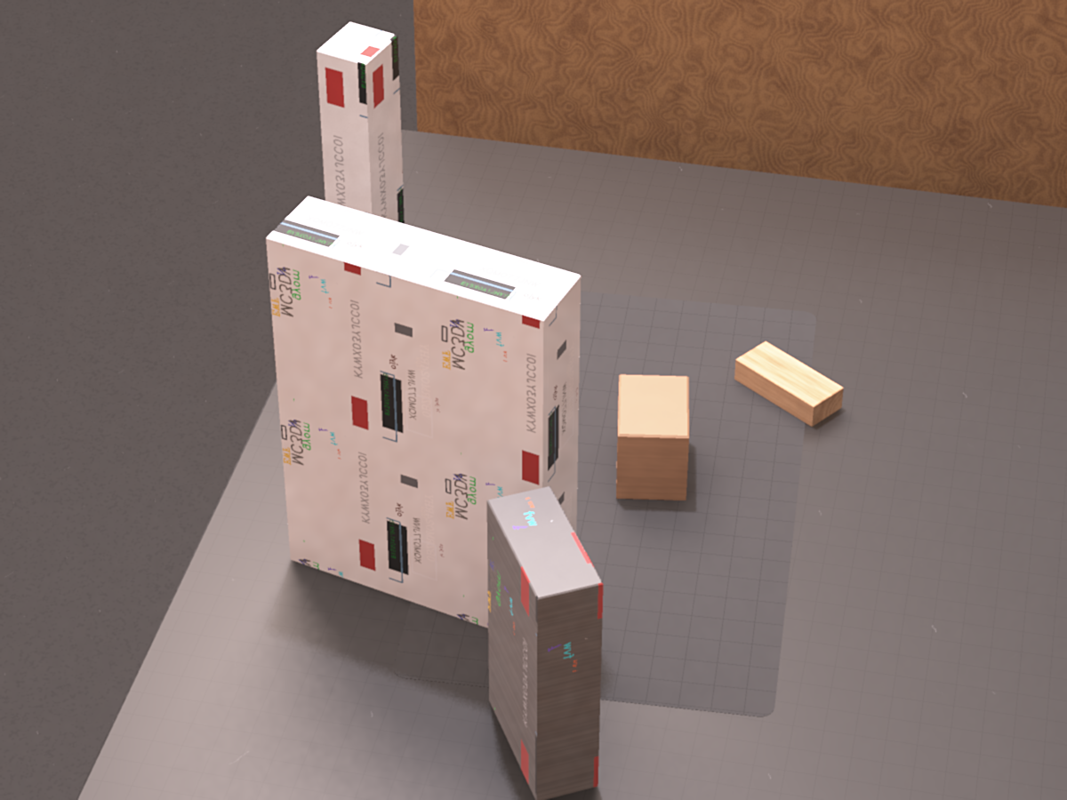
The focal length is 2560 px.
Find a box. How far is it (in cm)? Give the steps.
Pixel: (416, 398)
Opposite edges: (279, 410), (578, 415)
Span in the image = sqrt((578 - 279)^2 + (415 - 410)^2) = 299 px
True span ≈ 19.9 cm
Distance from the camera = focal length * true span / span in the image = 2560 * 19.9 / 299 = 170.4 cm
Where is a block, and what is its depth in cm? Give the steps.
Pixel: (653, 437)
Opposite edges: (651, 498), (654, 376)
Span in the image = sqrt((654 - 651)^2 + (498 - 376)^2) = 122 px
True span ≈ 8.6 cm
Distance from the camera = focal length * true span / span in the image = 2560 * 8.6 / 122 = 180.5 cm
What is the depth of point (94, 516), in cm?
268.7
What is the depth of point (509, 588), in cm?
150.7
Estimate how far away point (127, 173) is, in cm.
319.8
